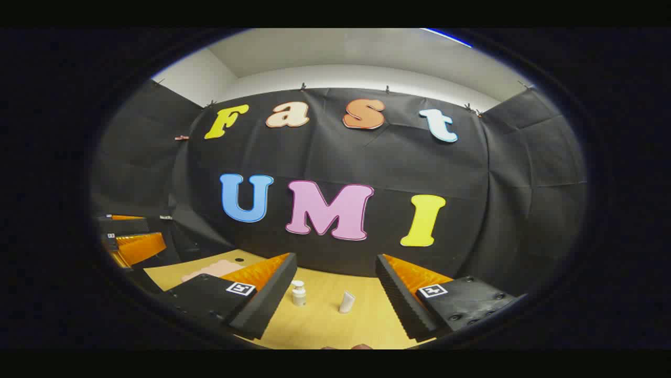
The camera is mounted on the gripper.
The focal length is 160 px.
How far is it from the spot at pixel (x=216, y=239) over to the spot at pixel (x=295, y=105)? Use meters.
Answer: Straight line: 1.044 m.
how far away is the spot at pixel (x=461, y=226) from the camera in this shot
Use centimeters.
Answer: 60.5 cm or so.
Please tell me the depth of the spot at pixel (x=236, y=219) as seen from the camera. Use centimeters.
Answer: About 79.1 cm.
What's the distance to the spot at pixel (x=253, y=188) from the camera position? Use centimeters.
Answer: 80.6 cm.
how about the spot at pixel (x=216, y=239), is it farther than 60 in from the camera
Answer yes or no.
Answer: No.
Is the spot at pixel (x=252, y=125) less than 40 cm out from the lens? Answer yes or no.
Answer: No.
